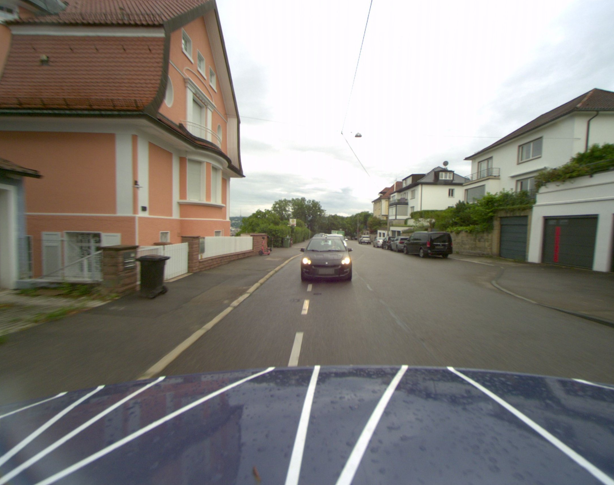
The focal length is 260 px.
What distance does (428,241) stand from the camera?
1756 centimetres

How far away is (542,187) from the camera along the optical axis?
1355 cm

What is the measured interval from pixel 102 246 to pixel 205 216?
404 cm

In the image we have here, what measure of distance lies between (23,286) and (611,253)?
734 inches

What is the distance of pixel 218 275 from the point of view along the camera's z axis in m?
9.53

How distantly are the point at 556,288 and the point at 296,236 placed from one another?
30.3 metres

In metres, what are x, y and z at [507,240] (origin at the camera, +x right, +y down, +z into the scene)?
(12.98, -0.10, 16.17)

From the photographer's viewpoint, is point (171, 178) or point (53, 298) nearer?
point (53, 298)

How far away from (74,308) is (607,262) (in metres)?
17.5

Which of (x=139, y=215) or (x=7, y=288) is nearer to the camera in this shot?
(x=7, y=288)

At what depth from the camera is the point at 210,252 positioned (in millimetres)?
10434

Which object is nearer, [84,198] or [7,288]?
[7,288]

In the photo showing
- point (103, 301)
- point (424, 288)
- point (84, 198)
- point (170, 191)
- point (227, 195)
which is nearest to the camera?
point (103, 301)

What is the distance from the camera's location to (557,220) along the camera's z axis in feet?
40.9

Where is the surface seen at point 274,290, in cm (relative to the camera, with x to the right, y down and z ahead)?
(-96, 142, 782)

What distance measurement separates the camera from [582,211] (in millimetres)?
11101

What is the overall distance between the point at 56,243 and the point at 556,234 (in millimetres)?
21147

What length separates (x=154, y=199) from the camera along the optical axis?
9910 mm

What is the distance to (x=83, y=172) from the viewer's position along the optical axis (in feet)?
28.9

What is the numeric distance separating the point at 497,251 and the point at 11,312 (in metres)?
21.7

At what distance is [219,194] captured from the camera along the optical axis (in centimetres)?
1378

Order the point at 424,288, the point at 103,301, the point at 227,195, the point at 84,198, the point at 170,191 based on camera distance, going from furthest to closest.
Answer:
1. the point at 227,195
2. the point at 170,191
3. the point at 84,198
4. the point at 424,288
5. the point at 103,301

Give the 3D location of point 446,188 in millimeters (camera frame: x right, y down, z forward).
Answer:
(25372, -9671, 45478)
